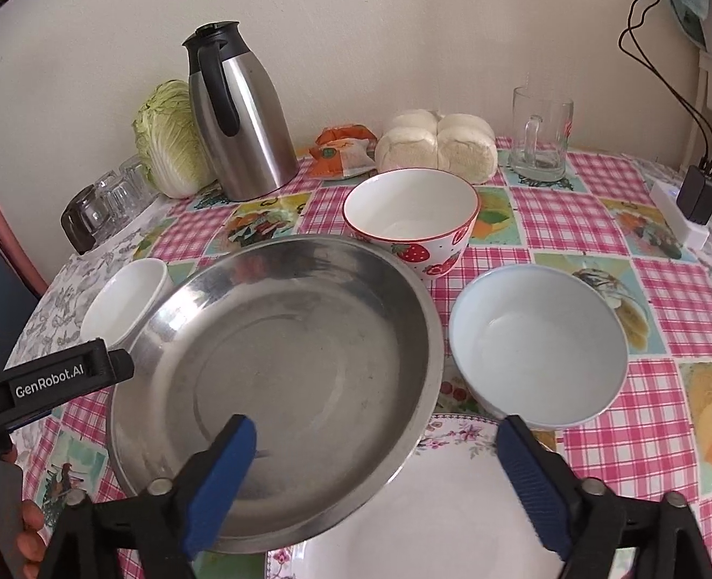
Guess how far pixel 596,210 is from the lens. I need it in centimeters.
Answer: 31.3
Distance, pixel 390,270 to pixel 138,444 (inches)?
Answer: 8.4
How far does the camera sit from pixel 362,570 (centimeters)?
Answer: 13.5
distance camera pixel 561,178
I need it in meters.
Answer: 0.373
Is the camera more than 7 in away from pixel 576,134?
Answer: Yes
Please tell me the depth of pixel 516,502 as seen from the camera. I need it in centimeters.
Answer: 14.3
